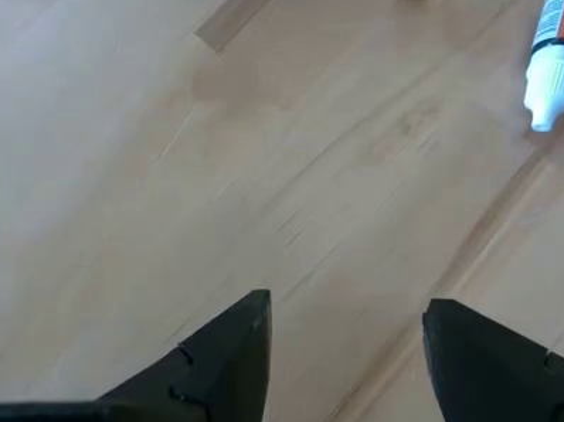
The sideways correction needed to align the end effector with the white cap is 2.7 in to the right.
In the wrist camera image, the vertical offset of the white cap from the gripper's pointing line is 2.2 in up.
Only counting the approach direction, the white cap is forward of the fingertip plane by 2.3 in.
